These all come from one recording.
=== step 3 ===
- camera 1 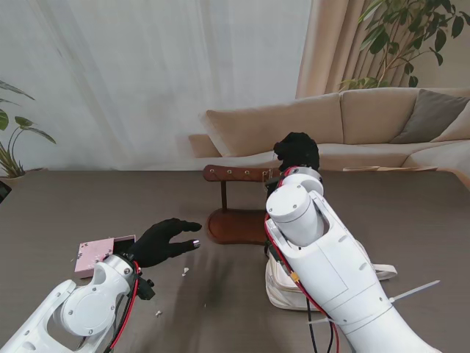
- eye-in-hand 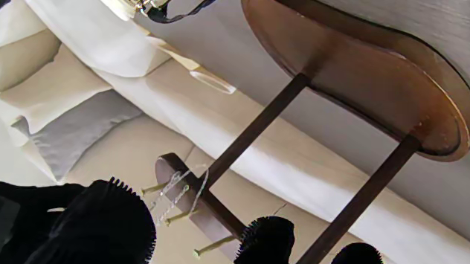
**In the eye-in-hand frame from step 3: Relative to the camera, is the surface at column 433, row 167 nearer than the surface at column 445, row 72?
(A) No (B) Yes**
A

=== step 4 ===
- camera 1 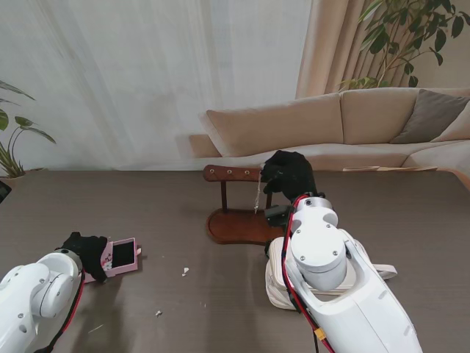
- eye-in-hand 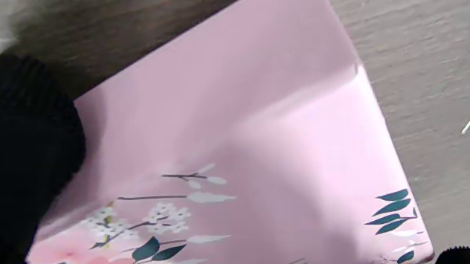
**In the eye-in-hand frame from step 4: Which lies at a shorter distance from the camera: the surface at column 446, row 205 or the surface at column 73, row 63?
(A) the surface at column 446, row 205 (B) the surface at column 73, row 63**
B

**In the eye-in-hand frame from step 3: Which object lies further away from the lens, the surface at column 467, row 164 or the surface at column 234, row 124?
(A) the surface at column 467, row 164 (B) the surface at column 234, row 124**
B

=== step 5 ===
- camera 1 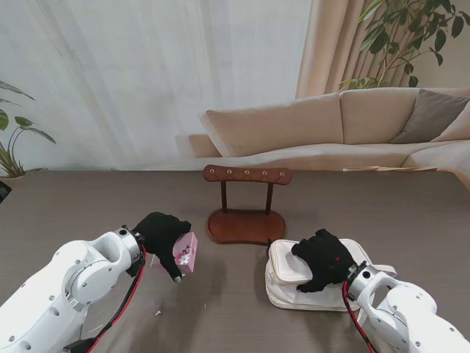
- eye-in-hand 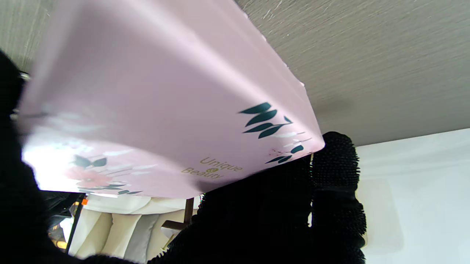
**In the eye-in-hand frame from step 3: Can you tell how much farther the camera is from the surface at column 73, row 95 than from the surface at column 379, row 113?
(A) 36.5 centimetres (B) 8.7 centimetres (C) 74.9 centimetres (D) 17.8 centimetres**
A

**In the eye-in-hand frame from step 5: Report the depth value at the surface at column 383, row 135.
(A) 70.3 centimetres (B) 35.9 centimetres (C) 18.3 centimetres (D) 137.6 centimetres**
B

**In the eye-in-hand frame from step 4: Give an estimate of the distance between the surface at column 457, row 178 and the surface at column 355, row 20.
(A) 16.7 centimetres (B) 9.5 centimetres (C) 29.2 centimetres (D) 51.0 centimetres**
B

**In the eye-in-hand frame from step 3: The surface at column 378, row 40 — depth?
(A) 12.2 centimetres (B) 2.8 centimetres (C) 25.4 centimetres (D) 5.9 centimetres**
C

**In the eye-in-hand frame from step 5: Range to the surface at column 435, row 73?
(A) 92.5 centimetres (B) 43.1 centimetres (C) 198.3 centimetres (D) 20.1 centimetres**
D

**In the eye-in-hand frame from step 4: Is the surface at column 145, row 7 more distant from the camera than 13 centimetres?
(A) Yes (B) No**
B

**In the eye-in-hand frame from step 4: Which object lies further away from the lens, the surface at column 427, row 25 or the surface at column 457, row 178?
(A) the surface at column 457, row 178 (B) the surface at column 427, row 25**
A

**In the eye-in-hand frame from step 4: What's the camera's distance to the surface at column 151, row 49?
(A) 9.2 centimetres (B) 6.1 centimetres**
A

